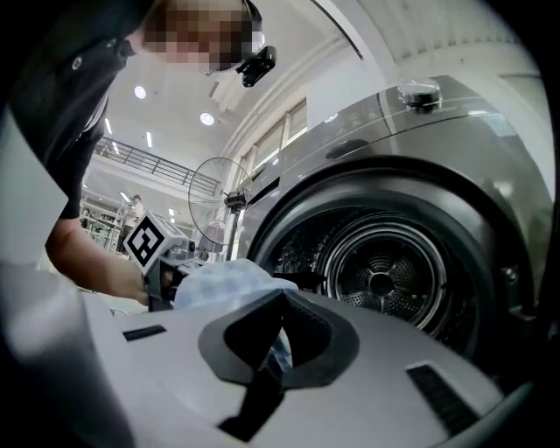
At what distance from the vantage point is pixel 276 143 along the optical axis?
2782 mm

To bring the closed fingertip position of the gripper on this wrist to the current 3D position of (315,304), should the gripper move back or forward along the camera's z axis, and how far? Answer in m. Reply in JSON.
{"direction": "back", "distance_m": 0.026}

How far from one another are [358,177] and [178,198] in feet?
16.635

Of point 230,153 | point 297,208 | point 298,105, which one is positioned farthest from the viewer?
point 230,153

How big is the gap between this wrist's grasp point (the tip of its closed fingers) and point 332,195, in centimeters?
14.9

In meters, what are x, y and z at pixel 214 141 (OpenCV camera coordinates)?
(-2.442, -3.018, 4.025)

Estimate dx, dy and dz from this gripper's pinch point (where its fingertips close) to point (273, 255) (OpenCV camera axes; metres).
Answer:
(-0.013, 0.017, 0.190)

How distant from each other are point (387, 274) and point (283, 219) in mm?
491

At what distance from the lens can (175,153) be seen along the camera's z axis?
351.5cm

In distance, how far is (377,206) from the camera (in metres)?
0.134

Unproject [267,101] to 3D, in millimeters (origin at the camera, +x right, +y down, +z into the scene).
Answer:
(-409, -3352, 2835)

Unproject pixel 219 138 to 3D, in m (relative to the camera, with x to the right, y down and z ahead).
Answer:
(-2.283, -3.112, 4.032)

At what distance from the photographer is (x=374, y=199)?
13.7 cm

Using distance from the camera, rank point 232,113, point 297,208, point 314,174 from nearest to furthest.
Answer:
point 314,174
point 297,208
point 232,113

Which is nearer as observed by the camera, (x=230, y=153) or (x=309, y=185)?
(x=309, y=185)

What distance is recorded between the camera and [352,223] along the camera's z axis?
0.546 meters

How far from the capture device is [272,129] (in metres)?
3.431

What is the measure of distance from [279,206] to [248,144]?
4792 mm

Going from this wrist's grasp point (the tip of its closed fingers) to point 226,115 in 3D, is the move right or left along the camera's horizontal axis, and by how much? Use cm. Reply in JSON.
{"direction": "left", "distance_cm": 187.5}

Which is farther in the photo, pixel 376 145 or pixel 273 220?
pixel 273 220

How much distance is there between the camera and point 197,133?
3585mm

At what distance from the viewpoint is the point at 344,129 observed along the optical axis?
17.1 cm

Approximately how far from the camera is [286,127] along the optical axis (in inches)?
103.54

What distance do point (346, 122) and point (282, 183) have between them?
0.164 meters

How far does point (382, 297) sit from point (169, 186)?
5.327m

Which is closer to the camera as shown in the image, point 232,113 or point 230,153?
point 232,113
